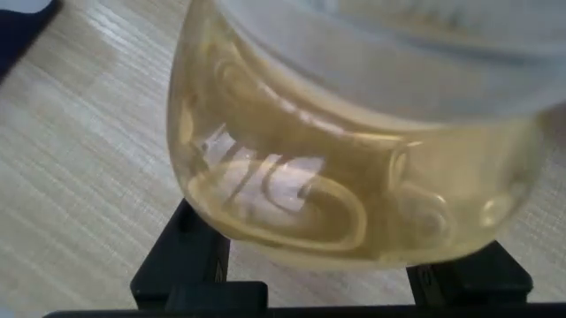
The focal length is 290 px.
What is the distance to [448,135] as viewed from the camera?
0.631 ft

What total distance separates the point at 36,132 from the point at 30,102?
0.091ft

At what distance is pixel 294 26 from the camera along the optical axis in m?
0.22

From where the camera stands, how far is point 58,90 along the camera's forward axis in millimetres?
226

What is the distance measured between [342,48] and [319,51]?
17 millimetres

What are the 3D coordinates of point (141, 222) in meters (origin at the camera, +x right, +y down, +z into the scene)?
(-0.096, 0.044, 0.196)

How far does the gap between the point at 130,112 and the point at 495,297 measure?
0.23 meters

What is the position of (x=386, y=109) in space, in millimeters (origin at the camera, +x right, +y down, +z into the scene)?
(73, -35, 202)

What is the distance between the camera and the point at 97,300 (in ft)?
0.61

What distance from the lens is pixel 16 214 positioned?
20.1 cm

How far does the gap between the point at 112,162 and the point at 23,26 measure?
12.7 centimetres

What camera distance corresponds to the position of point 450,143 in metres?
0.19

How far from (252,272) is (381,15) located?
0.690 ft

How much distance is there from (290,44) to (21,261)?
24.1 centimetres

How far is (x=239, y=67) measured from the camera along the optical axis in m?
0.21

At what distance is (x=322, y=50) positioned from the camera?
0.21 metres

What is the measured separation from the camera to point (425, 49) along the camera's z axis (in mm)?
211

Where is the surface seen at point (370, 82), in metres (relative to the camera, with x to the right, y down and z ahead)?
(0.064, -0.055, 0.207)
